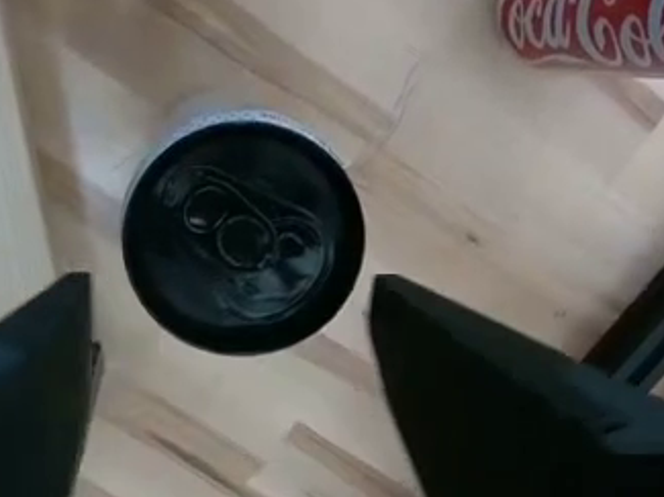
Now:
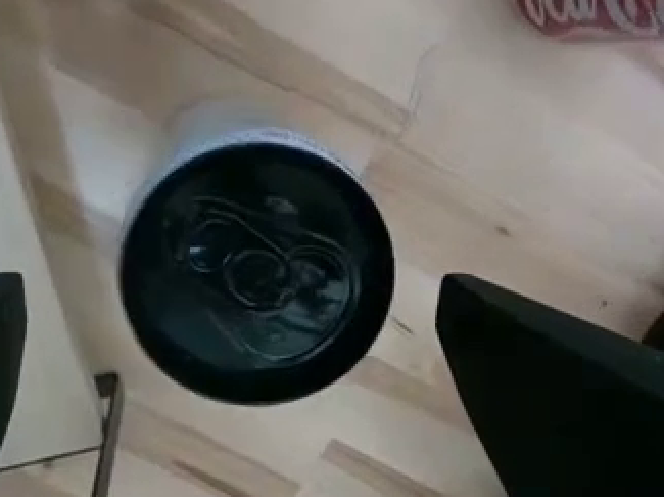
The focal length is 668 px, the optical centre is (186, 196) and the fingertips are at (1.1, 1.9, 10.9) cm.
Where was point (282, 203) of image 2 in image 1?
[271, 177]
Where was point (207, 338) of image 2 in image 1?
[195, 294]
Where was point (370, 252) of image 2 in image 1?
[345, 228]
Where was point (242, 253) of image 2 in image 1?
[233, 218]
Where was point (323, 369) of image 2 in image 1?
[293, 330]
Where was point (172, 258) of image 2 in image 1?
[171, 218]
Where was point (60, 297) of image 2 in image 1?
[55, 269]
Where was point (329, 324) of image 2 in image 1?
[303, 289]
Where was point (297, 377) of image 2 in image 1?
[270, 335]
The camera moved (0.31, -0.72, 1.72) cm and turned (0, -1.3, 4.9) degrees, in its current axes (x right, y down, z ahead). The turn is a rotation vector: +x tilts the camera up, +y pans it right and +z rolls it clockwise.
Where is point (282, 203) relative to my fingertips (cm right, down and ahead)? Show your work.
Match in image 1: (271, 177)
Lens distortion: small
Corrected for the turn = (271, 177) rotated by (0, 1.3, -4.9) degrees = (284, 169)
Disparity in y = 169 - 203 = -34 px
Pixels from centre = 169 - 196 = -27 px
Depth = (focal length * move down - pixels from centre * move ahead) / disparity = (668 * (-0.72) - (-27) * 1.72) / (-34) = (-480.96 - (-46.44)) / (-34) = -434.52 / (-34) = 12.8 cm
Right of the camera = (x - centre x) * depth / focal length = (282 - 186) * 12.8 / 668 = 1.8 cm
Down from the camera = (y - centre y) * depth / focal length = (203 - 196) * 12.8 / 668 = 0.1 cm
From the fingertips = (right, down, depth) - fingertips = (1.8, 0.1, 12.8) - (1.1, 1.9, 10.9) = (0.7, -1.8, 1.9) cm
If I closed now, would that point be between the fingertips? no
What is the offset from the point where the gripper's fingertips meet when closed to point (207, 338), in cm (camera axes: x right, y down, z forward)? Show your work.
Match in image 1: (195, 294)
Lens distortion: small
Corrected for the turn = (195, 294) rotated by (0, 1.3, -4.9) degrees = (218, 292)
Disparity in y = 292 - 338 = -46 px
Pixels from centre = 292 - 196 = 96 px
Depth = (focal length * move down - pixels from centre * move ahead) / disparity = (668 * (-0.72) - 96 * 1.72) / (-46) = (-480.96 - 165.12) / (-46) = -646.08 / (-46) = 14.0 cm
Right of the camera = (x - centre x) * depth / focal length = (207 - 186) * 14.0 / 668 = 0.4 cm
Down from the camera = (y - centre y) * depth / focal length = (338 - 196) * 14.0 / 668 = 3.0 cm
From the fingertips = (right, down, depth) - fingertips = (0.4, 3.0, 14.0) - (1.1, 1.9, 10.9) = (-0.7, 1.1, 3.1) cm
If I closed now, would that point be between the fingertips? no
